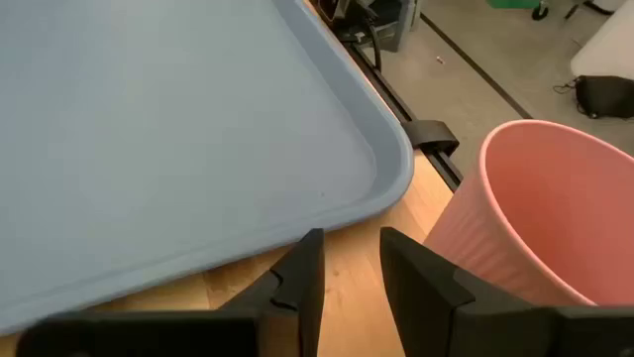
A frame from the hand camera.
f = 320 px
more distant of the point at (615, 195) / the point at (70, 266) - the point at (70, 266)
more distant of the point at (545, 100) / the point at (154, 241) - the point at (545, 100)
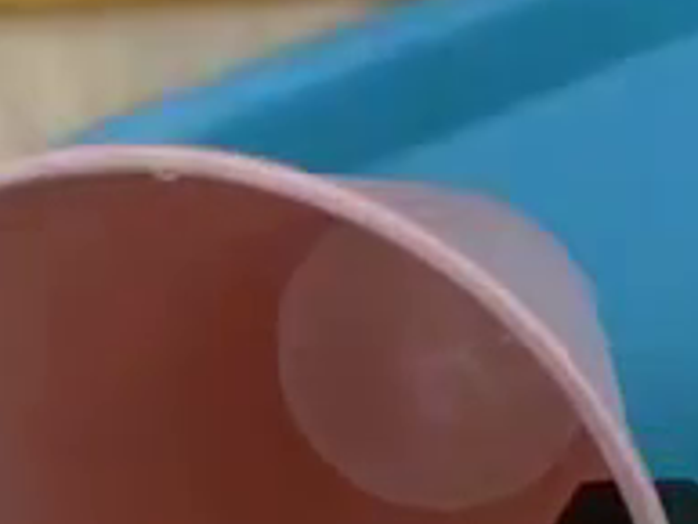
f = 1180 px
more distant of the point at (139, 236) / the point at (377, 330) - the point at (377, 330)
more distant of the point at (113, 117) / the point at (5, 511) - the point at (113, 117)
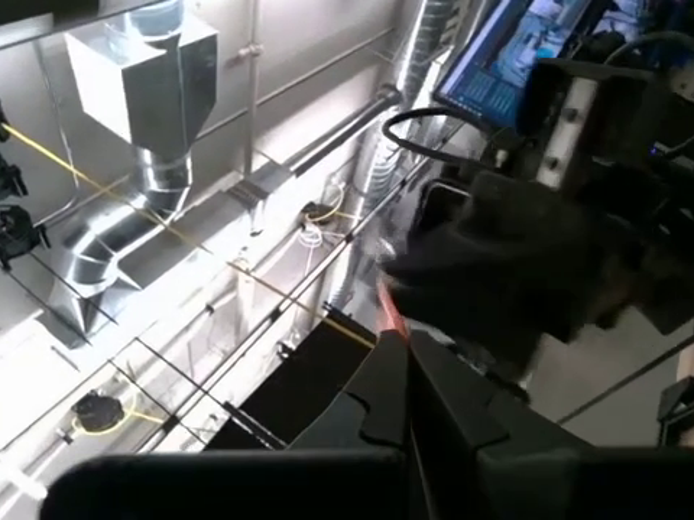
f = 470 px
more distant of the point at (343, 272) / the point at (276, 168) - the point at (343, 272)
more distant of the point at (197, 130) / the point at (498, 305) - the point at (197, 130)
